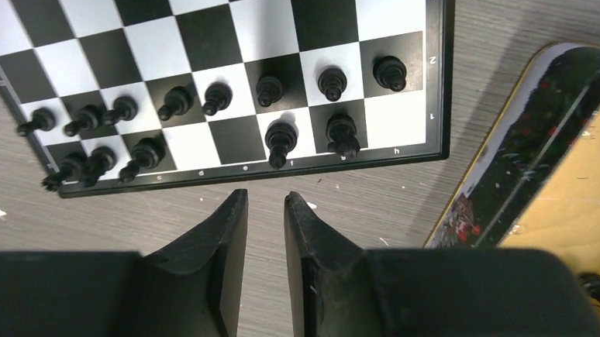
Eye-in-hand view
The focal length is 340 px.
lateral correction for the board at x=88, y=35: left
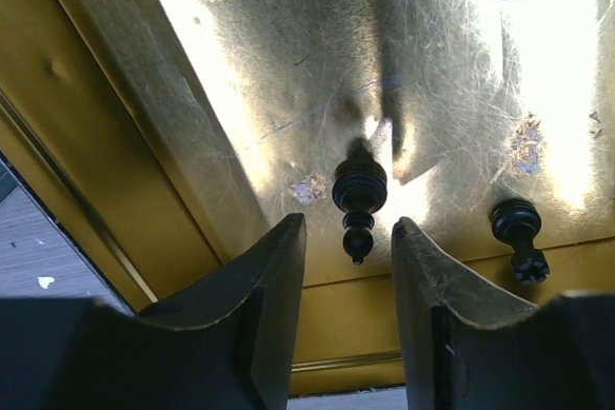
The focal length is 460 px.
lateral correction for the gold tray at x=172, y=50: left
